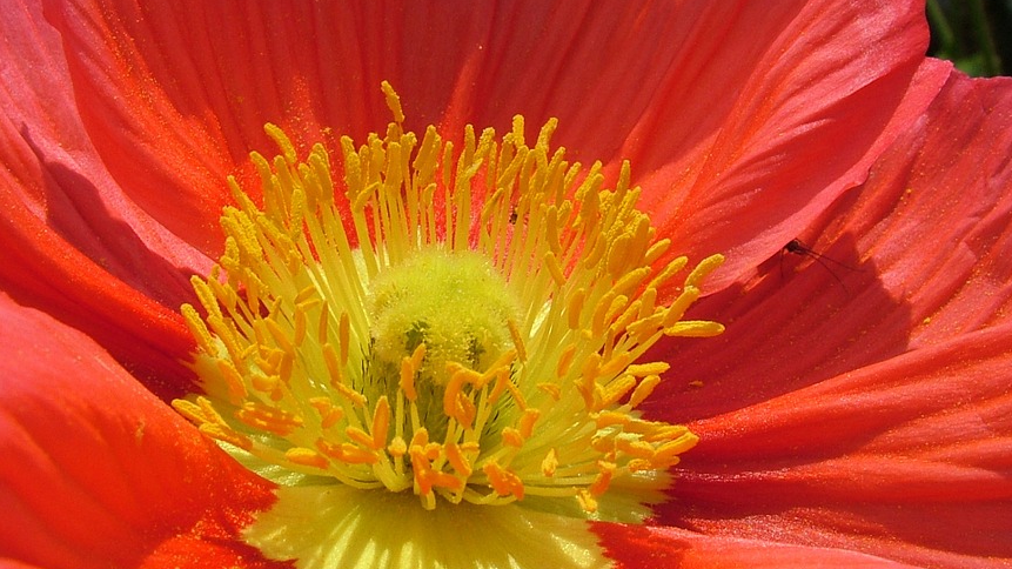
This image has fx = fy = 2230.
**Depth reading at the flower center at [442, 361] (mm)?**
127 mm.

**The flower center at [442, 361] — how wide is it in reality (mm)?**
30 mm.

